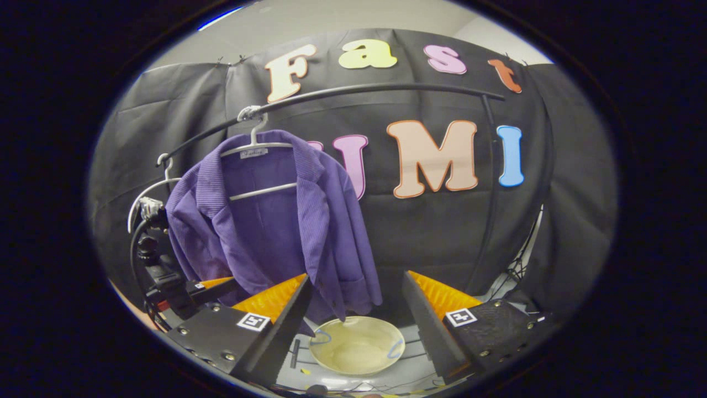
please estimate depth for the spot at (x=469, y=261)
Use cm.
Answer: 67.7 cm
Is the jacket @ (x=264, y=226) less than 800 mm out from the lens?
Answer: yes
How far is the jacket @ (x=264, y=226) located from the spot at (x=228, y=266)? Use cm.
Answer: 11.5 cm
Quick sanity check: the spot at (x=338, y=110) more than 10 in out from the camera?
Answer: yes
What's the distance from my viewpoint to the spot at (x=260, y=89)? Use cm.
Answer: 53.8 cm
